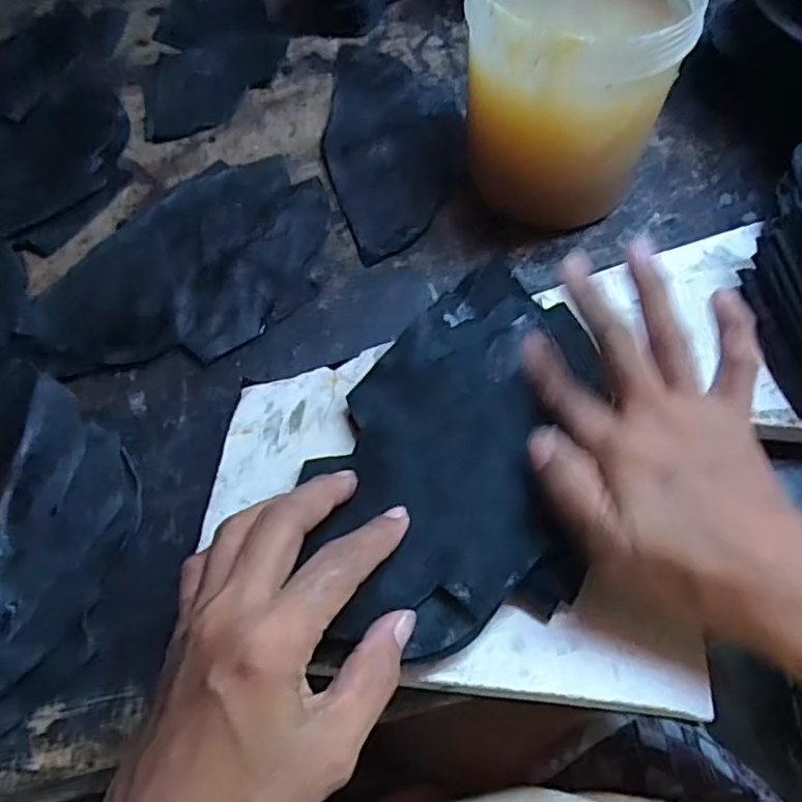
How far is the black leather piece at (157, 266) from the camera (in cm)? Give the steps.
Edges: (57, 375), (320, 181)
Actual size ≈ 19.8 cm
Size in pixels = √((320 - 57)² + (375 - 181)²) = 327 px
Focal length ≈ 660 px
Depth = focal length · actual size / size in pixels = 660 · 19.8 / 327 = 40.0 cm
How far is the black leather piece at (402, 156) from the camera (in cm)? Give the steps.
Edges: (403, 62), (365, 265)
Actual size ≈ 14.1 cm
Size in pixels = √((403 - 365)² + (265 - 62)²) = 207 px
Depth = focal length · actual size / size in pixels = 660 · 14.1 / 207 = 45.0 cm
